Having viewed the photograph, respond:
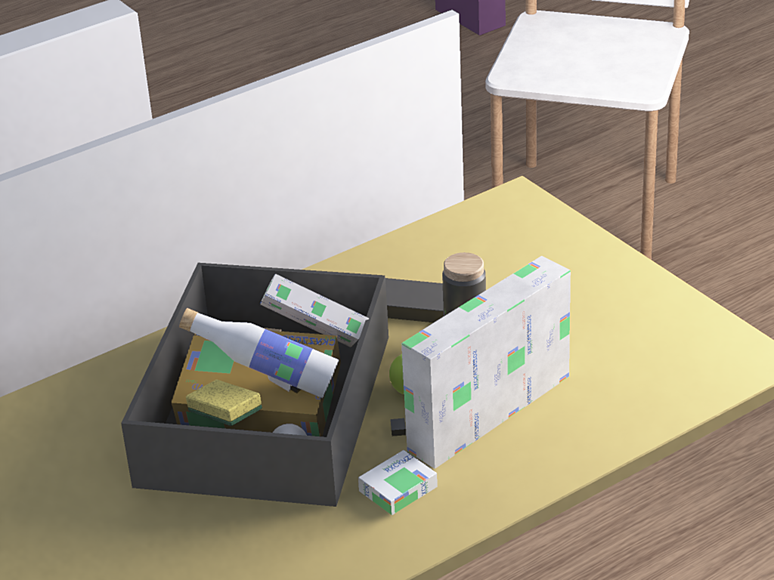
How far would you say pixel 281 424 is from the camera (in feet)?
8.656

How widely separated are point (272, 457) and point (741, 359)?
2.495 feet

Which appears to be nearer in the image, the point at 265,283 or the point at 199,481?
the point at 199,481

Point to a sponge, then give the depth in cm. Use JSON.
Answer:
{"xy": [224, 402], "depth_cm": 256.5}

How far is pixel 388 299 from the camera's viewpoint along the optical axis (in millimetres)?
2897

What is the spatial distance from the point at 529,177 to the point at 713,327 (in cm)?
206.7

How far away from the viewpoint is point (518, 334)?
261.0cm

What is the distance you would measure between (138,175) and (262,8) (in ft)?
9.462

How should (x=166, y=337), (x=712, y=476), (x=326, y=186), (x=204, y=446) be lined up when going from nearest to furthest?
(x=204, y=446) < (x=166, y=337) < (x=326, y=186) < (x=712, y=476)

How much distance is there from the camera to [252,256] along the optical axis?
126.56 inches

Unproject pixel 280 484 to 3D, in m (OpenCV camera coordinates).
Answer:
(-0.149, 0.273, 2.533)

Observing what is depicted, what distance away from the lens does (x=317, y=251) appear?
330.2 centimetres

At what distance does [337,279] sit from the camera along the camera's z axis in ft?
9.187

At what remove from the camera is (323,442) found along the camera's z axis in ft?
8.115

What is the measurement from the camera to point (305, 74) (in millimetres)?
3094

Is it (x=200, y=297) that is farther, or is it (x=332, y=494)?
(x=200, y=297)

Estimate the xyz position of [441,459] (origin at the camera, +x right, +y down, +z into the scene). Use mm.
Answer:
(78, 244, 2595)

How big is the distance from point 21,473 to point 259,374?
37.4 centimetres
